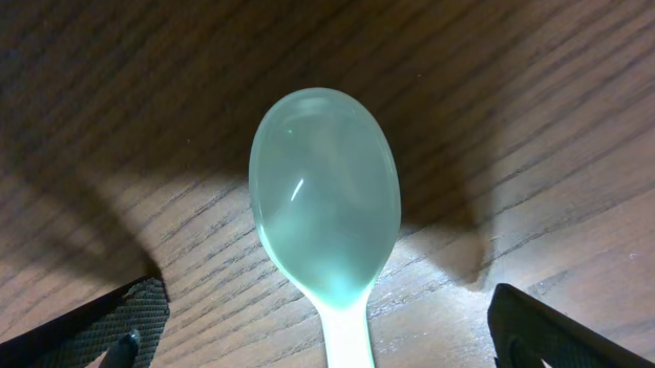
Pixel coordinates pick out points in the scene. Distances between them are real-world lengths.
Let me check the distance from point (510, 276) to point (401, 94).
6.5 centimeters
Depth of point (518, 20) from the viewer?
6.7 centimeters
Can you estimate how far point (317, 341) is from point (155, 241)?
5.8 centimeters
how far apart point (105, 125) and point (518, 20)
8.8 centimeters
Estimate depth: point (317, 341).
10.9 centimeters
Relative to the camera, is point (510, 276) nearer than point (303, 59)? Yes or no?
no
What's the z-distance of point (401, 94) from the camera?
7.3 centimeters
